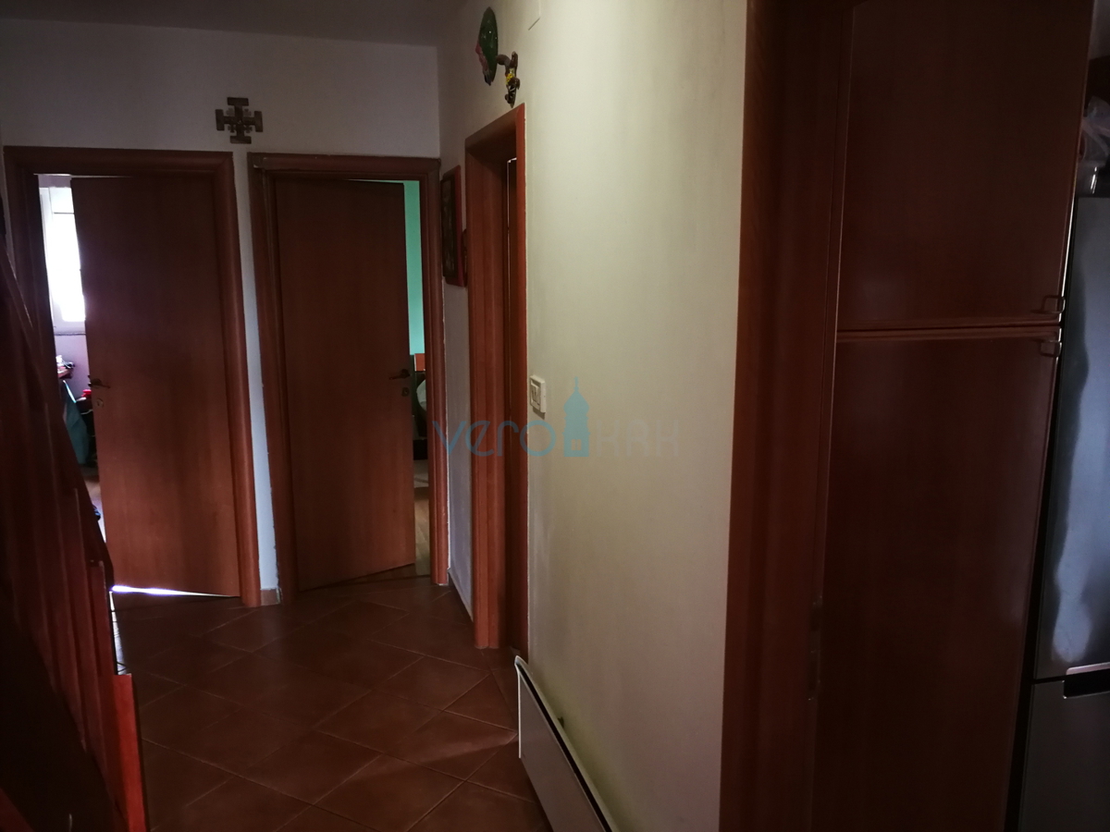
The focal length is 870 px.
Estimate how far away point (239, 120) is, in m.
3.843
